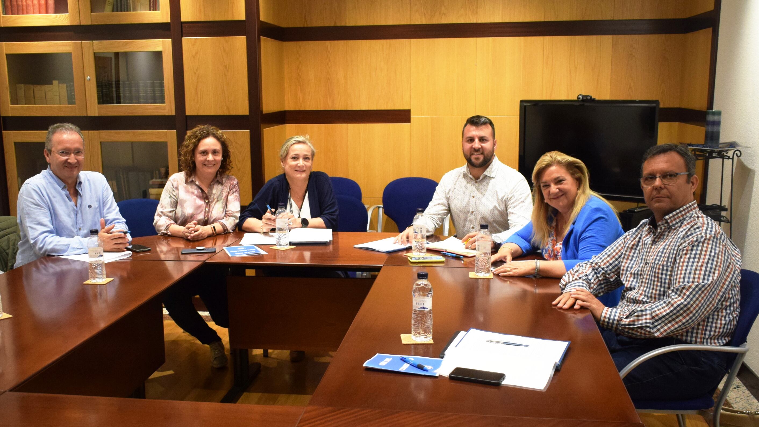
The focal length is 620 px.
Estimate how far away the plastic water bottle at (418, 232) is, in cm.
312.7
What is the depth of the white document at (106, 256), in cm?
311.5
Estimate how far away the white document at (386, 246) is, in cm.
330.9
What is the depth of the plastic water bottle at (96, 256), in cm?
267.6
